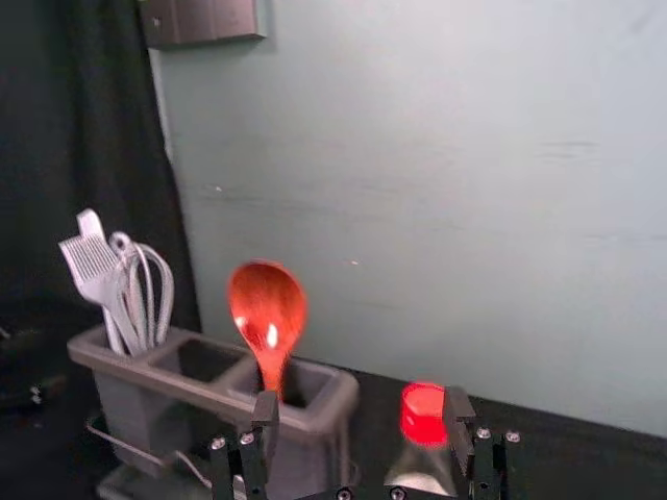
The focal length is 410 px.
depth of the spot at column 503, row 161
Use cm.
about 68.7 centimetres

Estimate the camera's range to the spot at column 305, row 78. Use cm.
about 77.1 centimetres

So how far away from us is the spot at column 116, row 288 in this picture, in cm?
about 31.0 centimetres

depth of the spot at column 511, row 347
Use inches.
about 30.8 inches

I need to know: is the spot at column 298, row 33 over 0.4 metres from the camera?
yes

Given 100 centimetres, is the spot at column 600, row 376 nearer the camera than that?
yes

